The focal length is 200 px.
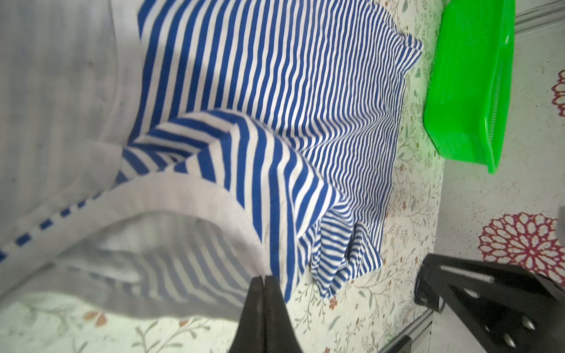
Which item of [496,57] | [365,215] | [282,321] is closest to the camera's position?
[282,321]

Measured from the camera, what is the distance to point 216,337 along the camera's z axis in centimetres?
15.9

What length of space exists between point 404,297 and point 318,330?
29.8cm

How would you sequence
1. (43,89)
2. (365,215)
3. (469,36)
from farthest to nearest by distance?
(469,36) → (365,215) → (43,89)

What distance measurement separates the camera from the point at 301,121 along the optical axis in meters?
0.198

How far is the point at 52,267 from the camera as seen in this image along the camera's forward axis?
0.333ft

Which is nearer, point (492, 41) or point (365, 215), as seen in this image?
point (365, 215)

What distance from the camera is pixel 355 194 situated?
265 mm

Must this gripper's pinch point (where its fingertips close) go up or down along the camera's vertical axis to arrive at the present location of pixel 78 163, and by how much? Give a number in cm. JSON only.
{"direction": "up", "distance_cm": 5.6}

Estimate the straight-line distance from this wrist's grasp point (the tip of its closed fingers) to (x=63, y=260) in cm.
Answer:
11.0

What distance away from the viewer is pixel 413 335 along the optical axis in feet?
1.536

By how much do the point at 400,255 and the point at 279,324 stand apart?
428mm

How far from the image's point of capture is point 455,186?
0.570 meters

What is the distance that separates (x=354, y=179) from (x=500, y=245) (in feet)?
1.831

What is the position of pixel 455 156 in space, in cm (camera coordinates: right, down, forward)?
(42.0, -3.9, 44.6)

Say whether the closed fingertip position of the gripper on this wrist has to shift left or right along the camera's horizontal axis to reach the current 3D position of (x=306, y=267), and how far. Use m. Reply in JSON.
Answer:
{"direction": "right", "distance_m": 0.041}

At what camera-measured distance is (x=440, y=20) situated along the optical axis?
0.424m

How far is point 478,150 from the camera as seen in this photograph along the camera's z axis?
0.383 m

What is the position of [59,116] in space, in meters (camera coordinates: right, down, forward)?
(-0.106, -0.027, 0.099)

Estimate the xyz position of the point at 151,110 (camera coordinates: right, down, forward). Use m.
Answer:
(-0.074, -0.038, 0.123)

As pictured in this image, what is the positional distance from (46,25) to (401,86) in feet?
1.309

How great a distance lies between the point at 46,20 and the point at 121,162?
0.227ft

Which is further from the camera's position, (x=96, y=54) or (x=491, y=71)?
(x=491, y=71)

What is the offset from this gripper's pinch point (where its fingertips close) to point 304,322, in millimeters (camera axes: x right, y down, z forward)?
(40, 113, 138)

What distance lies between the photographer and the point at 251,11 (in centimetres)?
15.6

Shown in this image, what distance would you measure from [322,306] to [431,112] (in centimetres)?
39.8

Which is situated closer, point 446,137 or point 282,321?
point 282,321
